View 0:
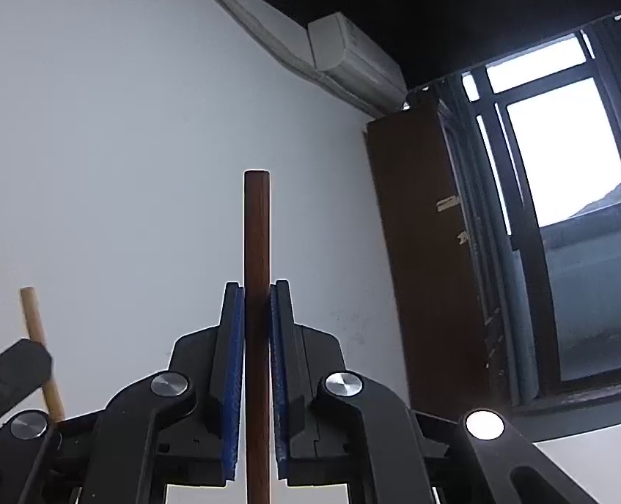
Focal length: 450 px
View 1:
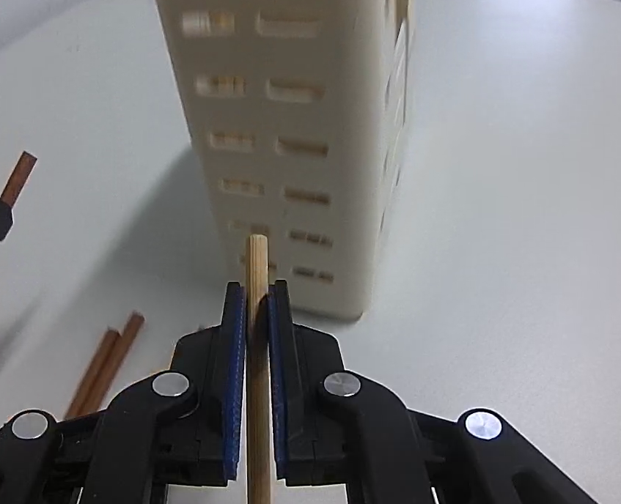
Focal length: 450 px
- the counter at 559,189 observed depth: 28 cm.
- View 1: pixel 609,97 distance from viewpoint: 36 cm.
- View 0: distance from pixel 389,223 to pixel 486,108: 145 cm.
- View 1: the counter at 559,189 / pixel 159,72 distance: 40 cm.
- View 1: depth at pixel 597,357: 20 cm.
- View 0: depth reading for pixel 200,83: 134 cm.
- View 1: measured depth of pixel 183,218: 28 cm.
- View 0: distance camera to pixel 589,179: 268 cm.
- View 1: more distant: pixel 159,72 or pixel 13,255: Pixel 159,72.
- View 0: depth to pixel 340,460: 8 cm.
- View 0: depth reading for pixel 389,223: 232 cm.
